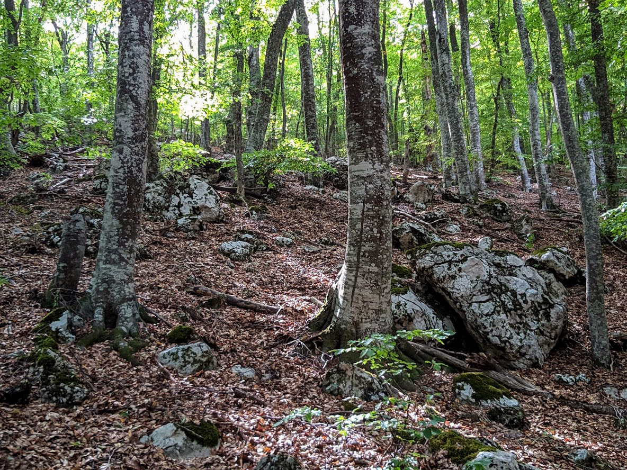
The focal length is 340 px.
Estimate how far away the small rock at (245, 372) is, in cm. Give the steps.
Endpoints: (231, 369), (255, 375)
Physical size ≈ 33.7 cm
Apparent size = √((255 - 231)² + (375 - 369)²) = 25 px
Depth = focal length · physical size / apparent size = 340 · 33.7 / 25 = 458.3 cm
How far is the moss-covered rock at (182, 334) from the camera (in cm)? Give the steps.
Endpoints: (166, 337), (195, 333)
Physical size ≈ 41.4 cm
Apparent size = √((195 - 166)² + (337 - 333)²) = 29 px
Depth = focal length · physical size / apparent size = 340 · 41.4 / 29 = 485.4 cm
